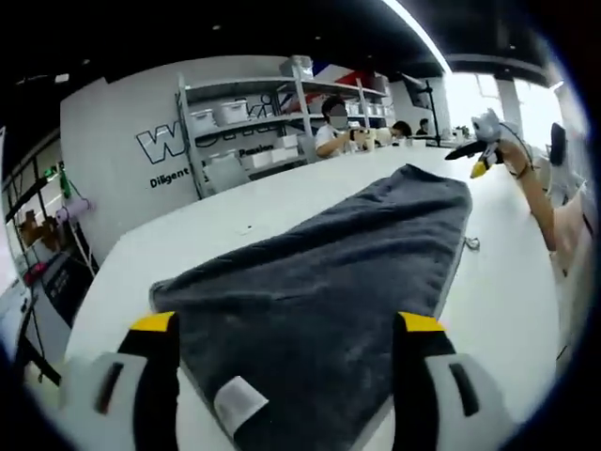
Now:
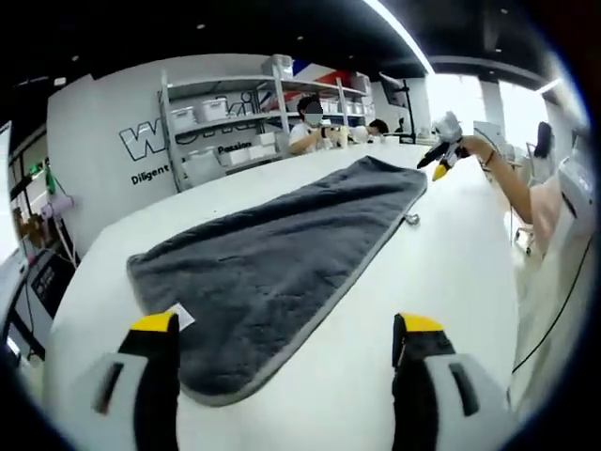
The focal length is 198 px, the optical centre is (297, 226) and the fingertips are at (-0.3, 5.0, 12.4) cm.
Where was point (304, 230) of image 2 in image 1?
[367, 258]
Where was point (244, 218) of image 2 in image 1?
[292, 240]
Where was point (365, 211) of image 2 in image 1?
[428, 234]
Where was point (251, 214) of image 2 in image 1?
[300, 236]
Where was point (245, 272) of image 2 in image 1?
[312, 320]
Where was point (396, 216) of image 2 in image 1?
[458, 240]
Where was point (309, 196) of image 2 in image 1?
[365, 214]
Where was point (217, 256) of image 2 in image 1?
[271, 295]
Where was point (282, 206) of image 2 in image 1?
[335, 225]
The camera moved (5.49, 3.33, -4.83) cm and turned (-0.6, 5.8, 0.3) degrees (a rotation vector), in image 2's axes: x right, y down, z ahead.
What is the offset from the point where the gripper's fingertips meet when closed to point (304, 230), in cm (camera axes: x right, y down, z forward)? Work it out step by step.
Same point in image 1: (367, 258)
Lens distortion: too large to triangulate
Estimated depth ≈ 29.8 cm
Right of the camera = (x − centre x) × depth ÷ focal length = (304 − 297) × 29.8 ÷ 198 = 1.1 cm
Down from the camera = (y − centre y) × depth ÷ focal length = (230 − 226) × 29.8 ÷ 198 = 0.6 cm
Offset = (right, down, depth) − fingertips = (1.1, 0.6, 29.8) − (-0.3, 5.0, 12.4) = (1.4, -4.4, 17.4) cm
Between the fingers? no
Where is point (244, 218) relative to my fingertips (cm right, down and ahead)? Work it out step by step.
Same point in image 1: (292, 240)
Lens distortion: small
Without the rotation = (292, 240) rotated by (0.6, -5.8, -0.3) degrees = (272, 238)
Disparity in x = 272 − 244 = 28 px
Pixels from centre = 272 − 297 = -25 px
Depth = (focal length × move right − pixels from centre × move ahead) ÷ disparity = (198 × 5.49 − (-25) × (-4.83)) ÷ 28 = (1087.02 − 120.75) ÷ 28 = 966.27 ÷ 28 = 34.5 cm
Right of the camera ≈ -9.5 cm
Down from the camera ≈ -1.5 cm
Offset = (right, down, depth) − fingertips = (-9.5, -1.5, 34.5) − (-0.3, 5.0, 12.4) = (-9.2, -6.5, 22.1) cm
Between the fingers? no
